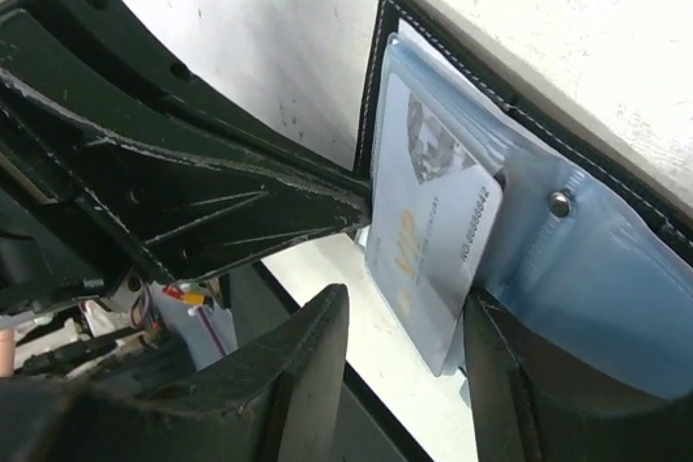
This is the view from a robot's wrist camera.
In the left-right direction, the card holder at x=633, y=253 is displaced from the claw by 5.0 cm right.
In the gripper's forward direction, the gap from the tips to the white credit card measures 1.8 cm.
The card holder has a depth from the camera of 11.0 cm.
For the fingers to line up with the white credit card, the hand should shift 0.9 cm right.
